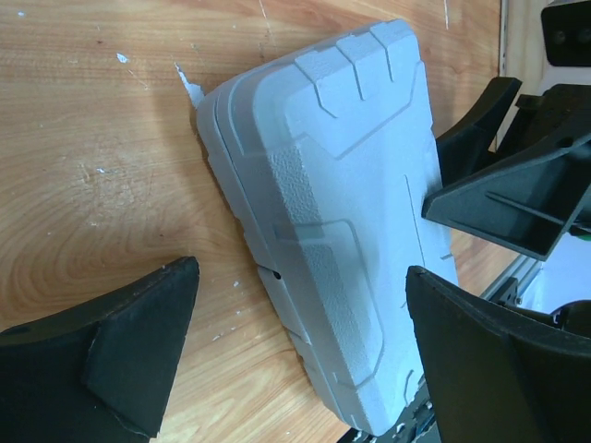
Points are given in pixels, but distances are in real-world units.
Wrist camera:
[request] Distance, the point at (209, 374) to the point at (157, 302)? Don't use digits.
[reply] Seven centimetres.
[request] Distance, the point at (197, 216) to the point at (59, 329)? Don't use digits.
[reply] Eight centimetres.
[request] Distance, the point at (95, 366) to the point at (256, 36)? Don't use digits.
[reply] Fifteen centimetres.
[request] Is the distance from the camera to the point at (59, 329) greater than the distance to the point at (197, 216)? Reply YES or NO.
[reply] NO.
